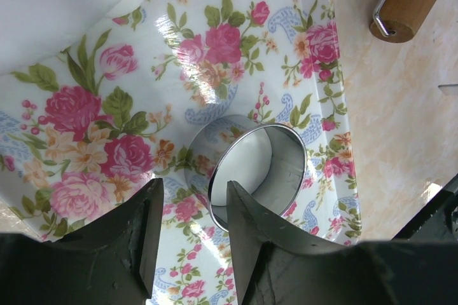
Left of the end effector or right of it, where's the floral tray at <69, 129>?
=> Left
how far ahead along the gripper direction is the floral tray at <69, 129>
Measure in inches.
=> 0.7in
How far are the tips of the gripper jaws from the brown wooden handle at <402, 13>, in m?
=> 0.193m
